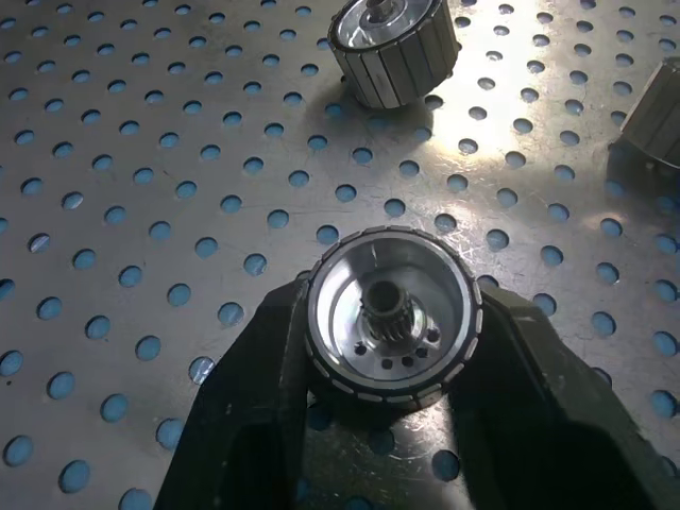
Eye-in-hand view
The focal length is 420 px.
metal roller (x, y): (392,320)
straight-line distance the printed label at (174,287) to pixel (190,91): not in view
pixel (425,56) to pixel (89,454) straight line: 137 mm
farther of pixel (405,293) and pixel (448,154): pixel (448,154)
